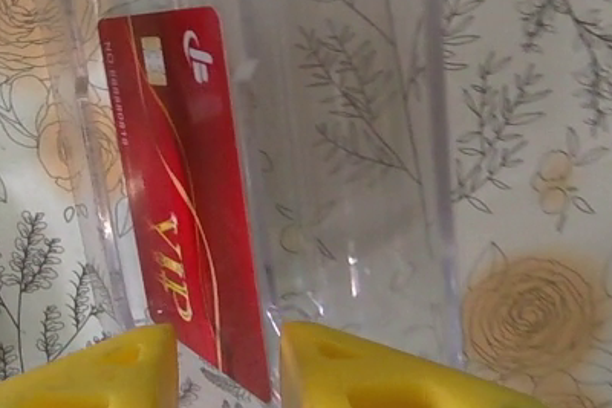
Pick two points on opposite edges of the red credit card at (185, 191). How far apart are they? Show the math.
True span: about 8.4 cm
Opposite edges: (157, 12), (213, 364)
Apparent span = sqrt((213 - 157)^2 + (364 - 12)^2) = 356 px
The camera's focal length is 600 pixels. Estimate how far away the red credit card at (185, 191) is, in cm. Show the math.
Distance = focal length * true span / apparent span = 600 * 8.4 / 356 = 14.2 cm
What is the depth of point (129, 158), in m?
0.154
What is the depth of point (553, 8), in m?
0.162
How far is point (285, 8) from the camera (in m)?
0.161
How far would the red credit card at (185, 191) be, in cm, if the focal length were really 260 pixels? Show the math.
Distance = focal length * true span / apparent span = 260 * 8.4 / 356 = 6.1 cm
